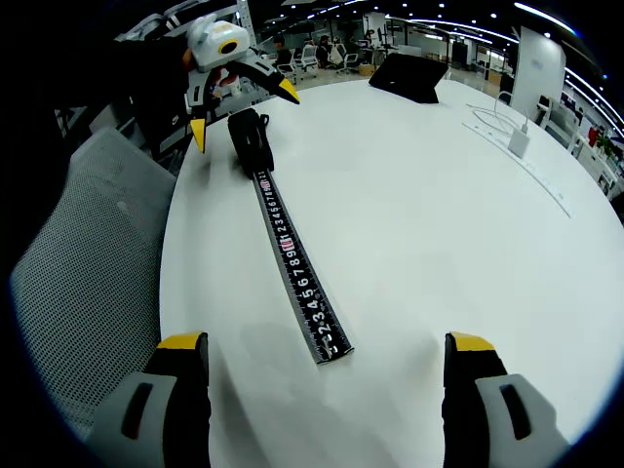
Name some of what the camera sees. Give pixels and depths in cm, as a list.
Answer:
- blade (292,258): 16.9 cm

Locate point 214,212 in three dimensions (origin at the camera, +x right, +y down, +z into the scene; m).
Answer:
(-0.136, -0.035, 0.238)

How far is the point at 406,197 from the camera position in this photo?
0.676 ft

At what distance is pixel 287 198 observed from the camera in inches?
9.01

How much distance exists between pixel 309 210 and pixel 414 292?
0.130 metres

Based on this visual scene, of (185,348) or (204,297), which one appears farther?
(204,297)

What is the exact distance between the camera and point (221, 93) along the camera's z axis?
901 mm

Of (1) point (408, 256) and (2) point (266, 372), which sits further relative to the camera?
(1) point (408, 256)

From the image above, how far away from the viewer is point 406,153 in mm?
255

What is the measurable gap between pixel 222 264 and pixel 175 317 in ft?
0.253

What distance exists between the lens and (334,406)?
0.108 metres

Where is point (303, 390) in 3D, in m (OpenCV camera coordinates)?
(-0.012, 0.106, 0.117)

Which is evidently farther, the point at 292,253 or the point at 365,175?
the point at 365,175

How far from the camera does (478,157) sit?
0.789 ft

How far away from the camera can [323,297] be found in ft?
0.473

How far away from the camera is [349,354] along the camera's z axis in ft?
0.422

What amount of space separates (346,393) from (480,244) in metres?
0.178

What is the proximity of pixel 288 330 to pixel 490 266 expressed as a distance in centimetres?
18.9
